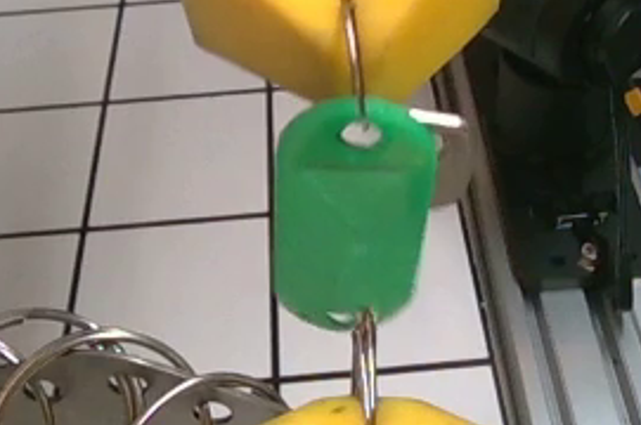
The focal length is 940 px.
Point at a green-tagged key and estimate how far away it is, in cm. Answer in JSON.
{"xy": [351, 173], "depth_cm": 11.9}
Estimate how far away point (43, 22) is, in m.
0.629
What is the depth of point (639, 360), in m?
0.425
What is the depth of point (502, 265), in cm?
46.5
